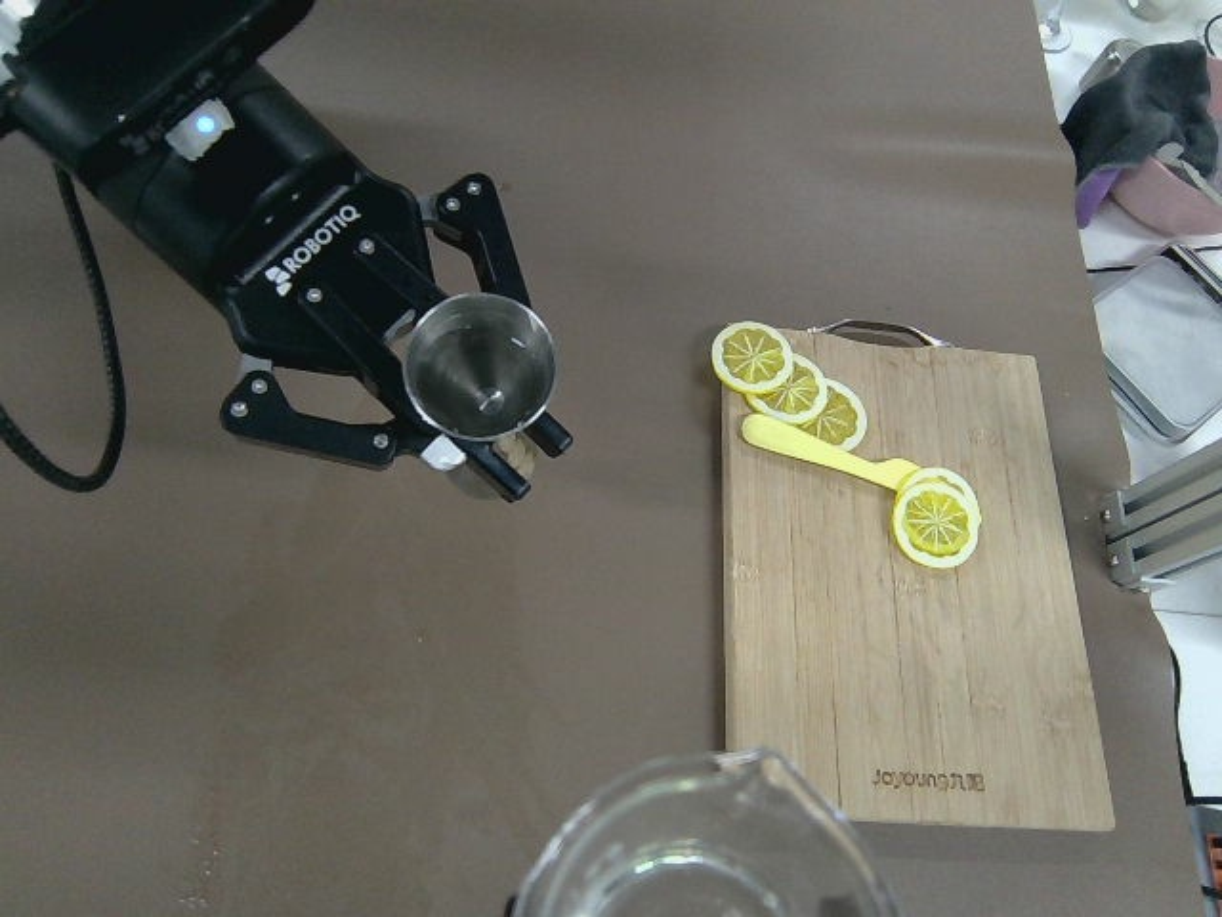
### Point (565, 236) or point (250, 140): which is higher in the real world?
Point (250, 140) is higher.

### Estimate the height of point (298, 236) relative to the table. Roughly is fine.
Its height is 11 inches.

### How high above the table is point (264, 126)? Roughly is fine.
Its height is 12 inches.

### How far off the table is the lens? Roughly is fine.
The camera is at 21 inches.

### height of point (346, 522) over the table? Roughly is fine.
It's 0 inches up.

